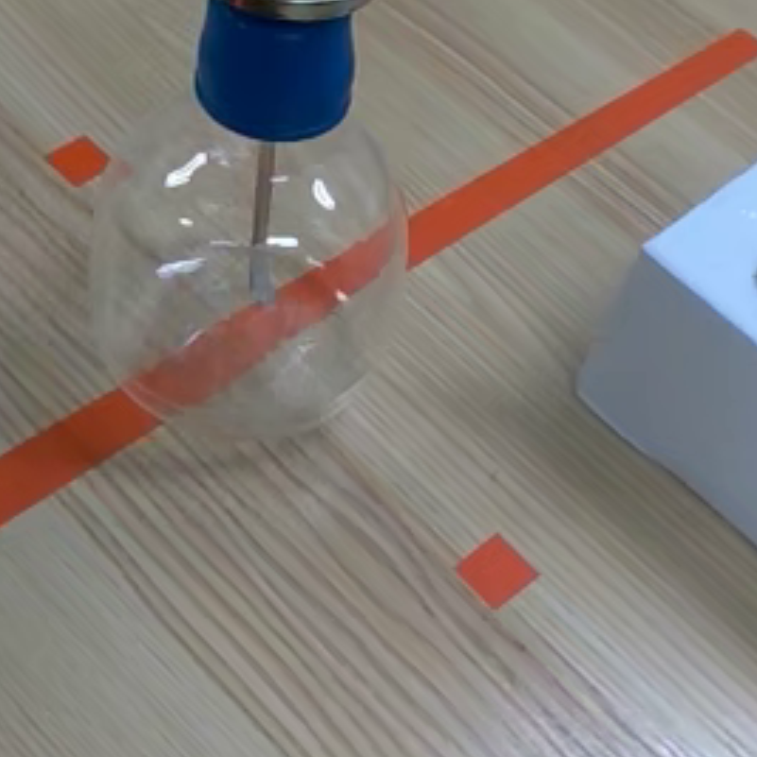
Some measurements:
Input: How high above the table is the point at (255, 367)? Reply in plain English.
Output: The point at (255, 367) is 4.8 cm above the table.
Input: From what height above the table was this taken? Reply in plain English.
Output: The camera is 31.4 cm above the table.
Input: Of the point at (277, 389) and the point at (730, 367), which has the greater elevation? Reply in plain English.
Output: The one that's higher is the point at (730, 367).
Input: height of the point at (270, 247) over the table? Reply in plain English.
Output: The point at (270, 247) is 8.6 cm above the table.
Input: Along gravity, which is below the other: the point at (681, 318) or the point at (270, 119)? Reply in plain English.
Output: Of the point at (681, 318) and the point at (270, 119), the point at (681, 318) is lower.
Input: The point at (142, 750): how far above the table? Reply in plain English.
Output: Relative to the table, the height of the point at (142, 750) is 0.0 cm.
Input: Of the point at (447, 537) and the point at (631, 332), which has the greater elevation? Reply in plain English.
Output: The one that's higher is the point at (631, 332).
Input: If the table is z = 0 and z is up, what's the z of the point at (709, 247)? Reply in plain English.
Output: Measured up from the table, the point at (709, 247) is at 7.8 cm.
